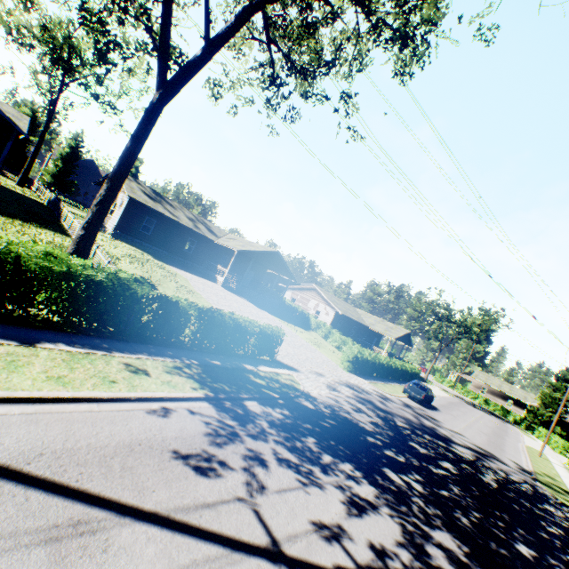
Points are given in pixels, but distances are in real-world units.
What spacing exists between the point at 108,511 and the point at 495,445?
28389 millimetres

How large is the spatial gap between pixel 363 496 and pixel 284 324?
2341 cm

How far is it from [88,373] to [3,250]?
3779 millimetres

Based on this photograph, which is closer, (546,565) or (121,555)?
(121,555)

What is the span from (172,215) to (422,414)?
28556 millimetres

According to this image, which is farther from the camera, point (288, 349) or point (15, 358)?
point (288, 349)

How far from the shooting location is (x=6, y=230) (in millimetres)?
13836

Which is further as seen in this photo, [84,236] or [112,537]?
[84,236]

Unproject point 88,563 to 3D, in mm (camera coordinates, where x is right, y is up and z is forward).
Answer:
(-2344, -3333, 3402)

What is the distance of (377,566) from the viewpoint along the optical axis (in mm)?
5363

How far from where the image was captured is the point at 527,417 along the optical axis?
46250 millimetres

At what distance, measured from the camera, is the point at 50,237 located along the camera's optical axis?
16.3 m

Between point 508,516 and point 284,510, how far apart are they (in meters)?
10.2

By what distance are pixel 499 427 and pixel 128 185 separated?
166ft

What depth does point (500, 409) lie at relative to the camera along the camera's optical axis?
53.6m

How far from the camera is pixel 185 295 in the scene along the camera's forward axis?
1978cm

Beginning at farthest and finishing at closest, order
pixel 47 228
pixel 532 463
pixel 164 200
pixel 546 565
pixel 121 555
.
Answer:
pixel 164 200 > pixel 532 463 > pixel 47 228 > pixel 546 565 > pixel 121 555

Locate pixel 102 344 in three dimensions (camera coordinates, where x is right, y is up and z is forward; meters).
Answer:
(-5.53, -1.82, 8.65)

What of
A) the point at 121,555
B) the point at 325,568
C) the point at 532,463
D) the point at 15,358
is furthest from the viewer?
the point at 532,463

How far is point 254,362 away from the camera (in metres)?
14.1

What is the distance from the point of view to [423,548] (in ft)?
21.2

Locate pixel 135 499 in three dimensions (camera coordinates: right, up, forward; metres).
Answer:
(-2.33, -3.36, 4.45)

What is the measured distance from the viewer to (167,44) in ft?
32.4
